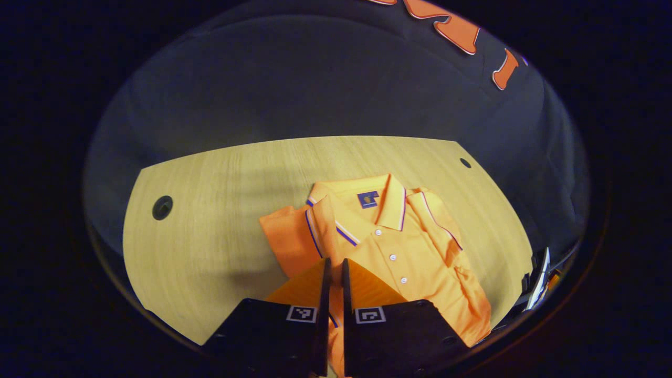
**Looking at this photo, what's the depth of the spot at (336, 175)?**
About 11.7 inches.

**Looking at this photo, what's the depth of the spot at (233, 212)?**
About 8.4 inches.

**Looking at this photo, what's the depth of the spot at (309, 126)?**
About 12.5 inches.

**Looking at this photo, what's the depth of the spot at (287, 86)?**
About 8.6 inches.

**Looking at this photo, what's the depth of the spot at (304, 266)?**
About 7.3 inches.

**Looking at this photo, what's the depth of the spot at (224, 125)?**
About 9.4 inches.

